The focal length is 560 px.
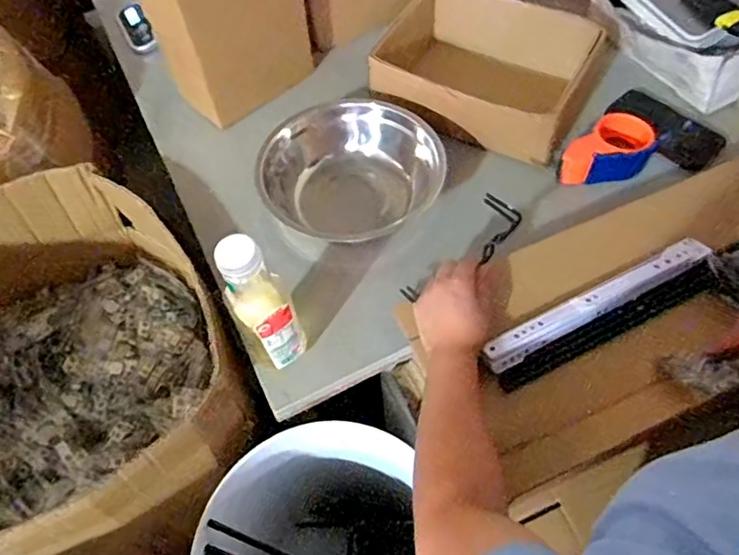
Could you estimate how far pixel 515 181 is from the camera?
811mm

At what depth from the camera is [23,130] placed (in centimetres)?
78.9

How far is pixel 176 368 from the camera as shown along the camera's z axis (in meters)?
0.88

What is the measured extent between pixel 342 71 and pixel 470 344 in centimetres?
66.1

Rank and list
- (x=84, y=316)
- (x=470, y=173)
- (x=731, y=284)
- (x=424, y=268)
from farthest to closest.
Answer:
1. (x=84, y=316)
2. (x=470, y=173)
3. (x=424, y=268)
4. (x=731, y=284)

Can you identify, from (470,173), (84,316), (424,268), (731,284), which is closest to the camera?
(731,284)

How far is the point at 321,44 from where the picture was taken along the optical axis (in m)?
1.00

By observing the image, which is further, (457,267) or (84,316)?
(84,316)

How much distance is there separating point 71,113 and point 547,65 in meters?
0.79

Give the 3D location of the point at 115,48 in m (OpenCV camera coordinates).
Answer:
(-0.485, -0.438, 1.067)

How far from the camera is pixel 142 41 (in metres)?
1.03

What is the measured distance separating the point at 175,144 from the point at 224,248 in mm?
451

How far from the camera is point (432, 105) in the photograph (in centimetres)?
80.6

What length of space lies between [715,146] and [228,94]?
734mm

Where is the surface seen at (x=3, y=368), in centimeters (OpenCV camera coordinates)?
(-55.7, 13.8, 84.9)

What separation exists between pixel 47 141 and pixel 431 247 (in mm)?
577

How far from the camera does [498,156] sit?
32.36 inches

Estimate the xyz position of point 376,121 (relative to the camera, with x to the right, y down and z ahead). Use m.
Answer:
(0.011, -0.229, 0.819)

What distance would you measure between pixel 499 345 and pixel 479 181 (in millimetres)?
293

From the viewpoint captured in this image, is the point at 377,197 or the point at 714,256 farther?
the point at 377,197

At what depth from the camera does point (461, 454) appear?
1.566ft

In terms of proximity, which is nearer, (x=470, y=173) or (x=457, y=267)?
(x=457, y=267)

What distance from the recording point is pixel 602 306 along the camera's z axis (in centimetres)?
63.8
